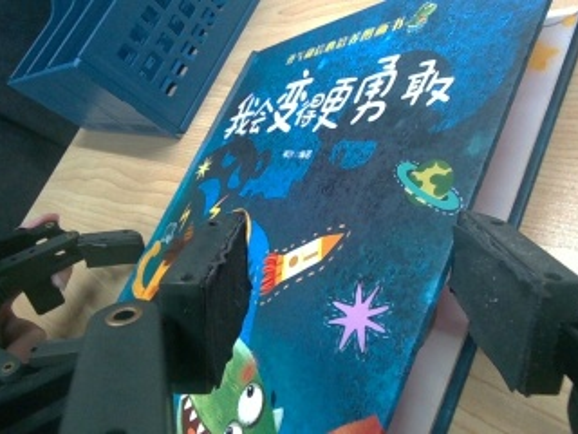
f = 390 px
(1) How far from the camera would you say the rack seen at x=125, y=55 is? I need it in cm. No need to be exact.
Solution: Looks like 29 centimetres.
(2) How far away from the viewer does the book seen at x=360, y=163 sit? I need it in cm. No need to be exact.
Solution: The depth is 17 centimetres.
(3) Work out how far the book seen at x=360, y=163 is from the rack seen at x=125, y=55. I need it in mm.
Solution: It comes to 215 millimetres.
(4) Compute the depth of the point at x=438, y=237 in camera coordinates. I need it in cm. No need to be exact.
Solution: I'd estimate 11 centimetres.
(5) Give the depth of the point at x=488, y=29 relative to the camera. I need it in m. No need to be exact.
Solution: 0.16 metres.
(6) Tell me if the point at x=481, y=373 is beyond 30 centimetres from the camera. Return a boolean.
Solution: false
